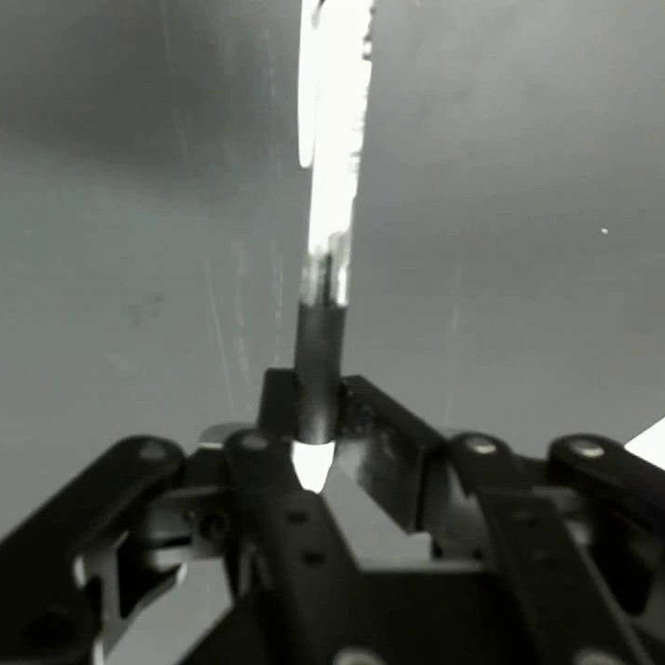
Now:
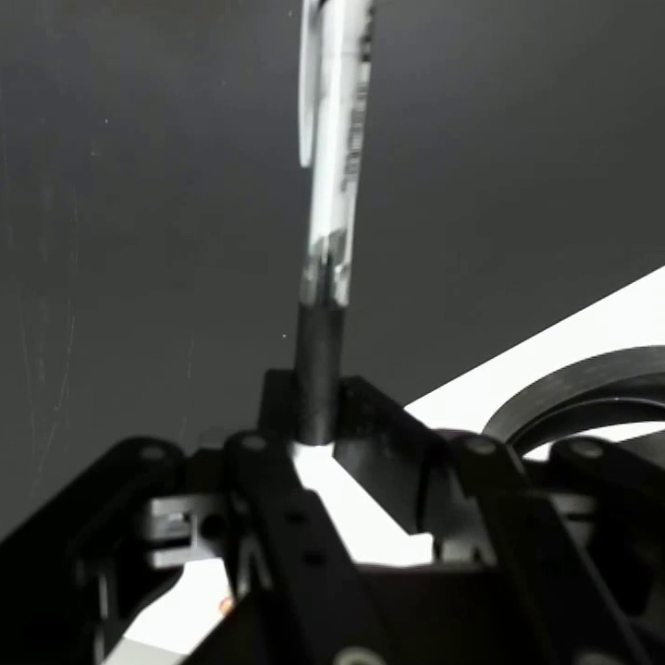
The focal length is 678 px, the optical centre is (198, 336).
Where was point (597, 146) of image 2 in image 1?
out of view
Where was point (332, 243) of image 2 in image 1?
moved
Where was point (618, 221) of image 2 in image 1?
out of view
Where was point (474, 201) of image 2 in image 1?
out of view
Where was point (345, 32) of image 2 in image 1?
moved
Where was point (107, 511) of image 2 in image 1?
on the gripper
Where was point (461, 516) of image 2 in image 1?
on the gripper
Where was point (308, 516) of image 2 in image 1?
on the gripper
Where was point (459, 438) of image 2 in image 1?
on the gripper
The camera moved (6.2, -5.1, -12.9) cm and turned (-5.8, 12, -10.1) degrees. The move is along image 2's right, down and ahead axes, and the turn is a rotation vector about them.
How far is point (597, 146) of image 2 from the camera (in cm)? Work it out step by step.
Same point in image 1: out of view, so can't triangulate
Depth ≈ 35.3 cm
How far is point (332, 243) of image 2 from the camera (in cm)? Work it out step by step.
Same point in image 1: it moved, so can't triangulate
Depth ≈ 14.6 cm
